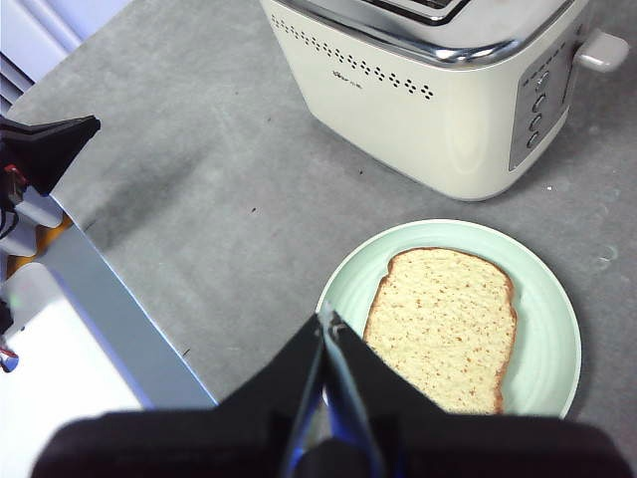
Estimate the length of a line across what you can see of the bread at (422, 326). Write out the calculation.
Actual span ≈ 11.1 cm
Endpoints: (368, 317), (513, 341)
Span in the image = √((513 - 368)² + (341 - 317)²) = 147 px
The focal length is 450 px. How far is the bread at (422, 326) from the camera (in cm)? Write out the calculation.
Distance = focal length × actual span / span in the image = 450 × 11.1 / 147 = 34.0 cm
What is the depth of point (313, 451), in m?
0.081
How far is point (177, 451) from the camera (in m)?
0.052
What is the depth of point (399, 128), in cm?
36.3
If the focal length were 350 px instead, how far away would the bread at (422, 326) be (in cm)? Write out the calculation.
Distance = focal length × actual span / span in the image = 350 × 11.1 / 147 = 26.4 cm
